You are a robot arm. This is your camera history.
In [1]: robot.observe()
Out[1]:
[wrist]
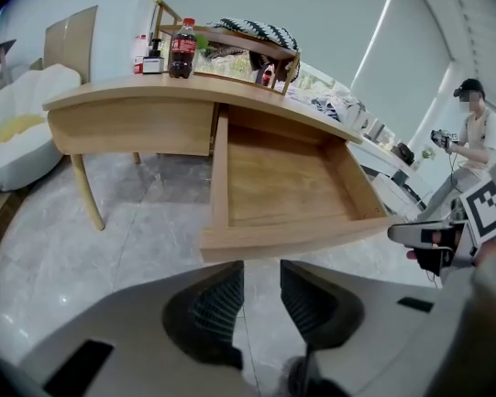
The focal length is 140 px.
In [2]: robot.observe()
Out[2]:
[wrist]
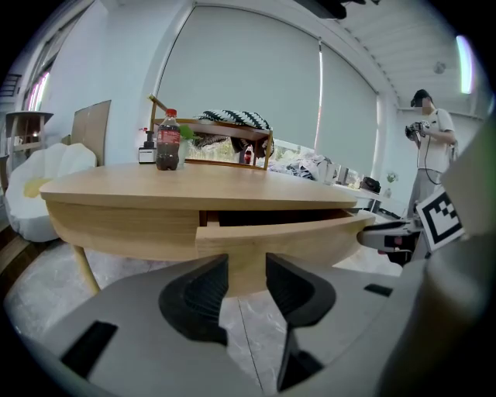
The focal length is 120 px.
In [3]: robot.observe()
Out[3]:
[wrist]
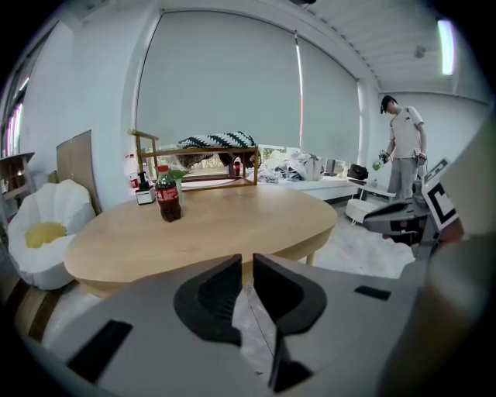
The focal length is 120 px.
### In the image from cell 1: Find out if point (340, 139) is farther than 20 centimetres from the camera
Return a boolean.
True

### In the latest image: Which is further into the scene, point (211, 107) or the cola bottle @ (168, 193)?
point (211, 107)

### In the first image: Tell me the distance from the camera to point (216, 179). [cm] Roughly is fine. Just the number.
15

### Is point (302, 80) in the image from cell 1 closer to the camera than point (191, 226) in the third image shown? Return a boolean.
False

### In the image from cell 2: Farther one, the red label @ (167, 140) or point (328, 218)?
point (328, 218)

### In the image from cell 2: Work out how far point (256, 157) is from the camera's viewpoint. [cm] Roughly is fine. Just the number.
97

